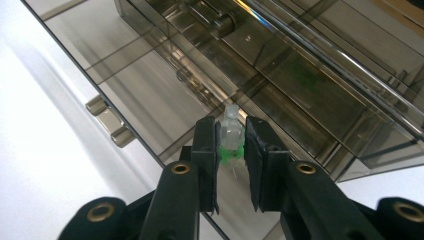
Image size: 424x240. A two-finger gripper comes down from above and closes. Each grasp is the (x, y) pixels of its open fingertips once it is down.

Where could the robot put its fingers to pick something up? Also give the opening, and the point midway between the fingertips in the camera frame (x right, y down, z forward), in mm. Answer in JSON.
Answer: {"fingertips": [[98, 152], [143, 121]], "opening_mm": 35, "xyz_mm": [-62, 12, 150]}

